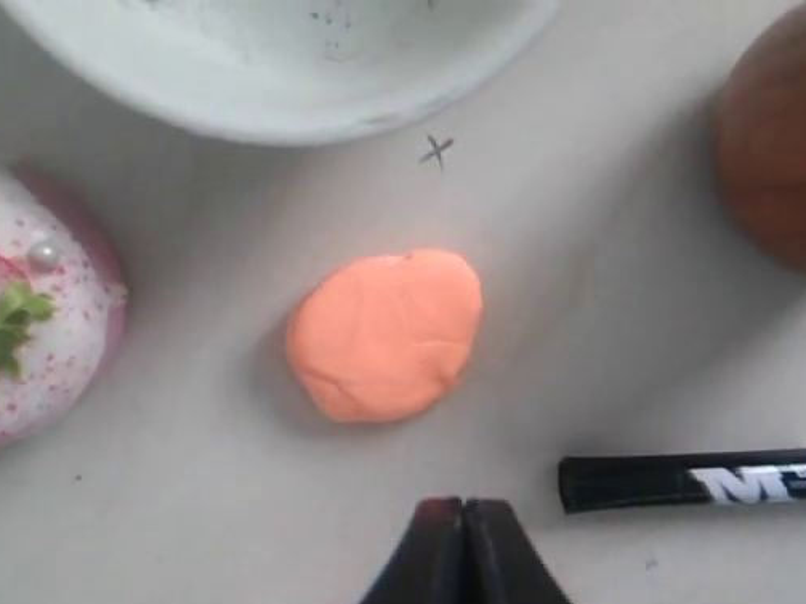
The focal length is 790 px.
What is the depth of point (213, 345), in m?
0.211
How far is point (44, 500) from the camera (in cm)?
21.3
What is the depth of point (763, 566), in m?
0.245
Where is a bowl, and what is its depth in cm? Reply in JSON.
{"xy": [250, 71], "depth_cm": 17.8}
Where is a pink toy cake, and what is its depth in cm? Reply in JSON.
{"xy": [40, 295], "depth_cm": 15.8}
